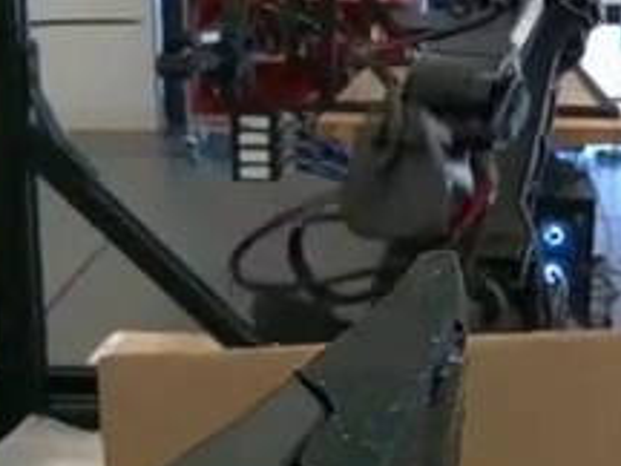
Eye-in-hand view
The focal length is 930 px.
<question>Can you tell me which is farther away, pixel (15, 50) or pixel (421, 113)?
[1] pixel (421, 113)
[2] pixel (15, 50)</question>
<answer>2</answer>
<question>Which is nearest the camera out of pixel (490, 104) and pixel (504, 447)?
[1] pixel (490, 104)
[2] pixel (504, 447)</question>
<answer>2</answer>
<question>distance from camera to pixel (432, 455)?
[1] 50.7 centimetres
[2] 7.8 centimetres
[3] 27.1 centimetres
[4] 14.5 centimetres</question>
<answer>2</answer>
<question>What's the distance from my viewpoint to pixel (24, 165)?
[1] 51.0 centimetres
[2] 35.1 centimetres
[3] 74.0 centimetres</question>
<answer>3</answer>
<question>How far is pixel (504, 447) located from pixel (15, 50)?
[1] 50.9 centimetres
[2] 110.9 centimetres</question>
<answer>1</answer>
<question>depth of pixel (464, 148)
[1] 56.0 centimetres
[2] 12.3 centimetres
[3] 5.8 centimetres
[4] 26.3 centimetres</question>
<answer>1</answer>
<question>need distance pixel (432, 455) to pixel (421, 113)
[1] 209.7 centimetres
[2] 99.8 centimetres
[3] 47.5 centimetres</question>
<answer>3</answer>
